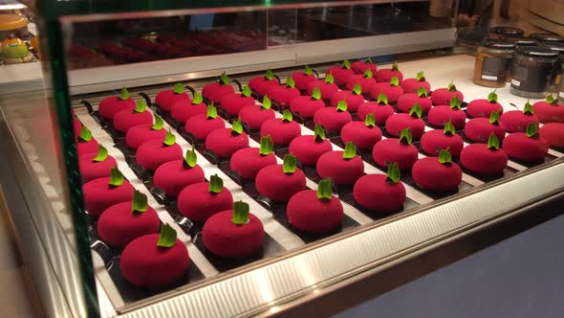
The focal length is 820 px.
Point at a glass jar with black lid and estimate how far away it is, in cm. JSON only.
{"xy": [493, 63], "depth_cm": 144.6}
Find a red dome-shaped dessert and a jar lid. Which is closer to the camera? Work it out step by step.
Red dome-shaped dessert: at (233, 233), depth ≈ 90.0 cm
Jar lid: at (507, 31), depth ≈ 159.3 cm
Compare the depths: 90.0 < 159.3
Closer to the camera: red dome-shaped dessert
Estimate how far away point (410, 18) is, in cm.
161.6
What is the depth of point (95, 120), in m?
1.212
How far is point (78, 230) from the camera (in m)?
0.745
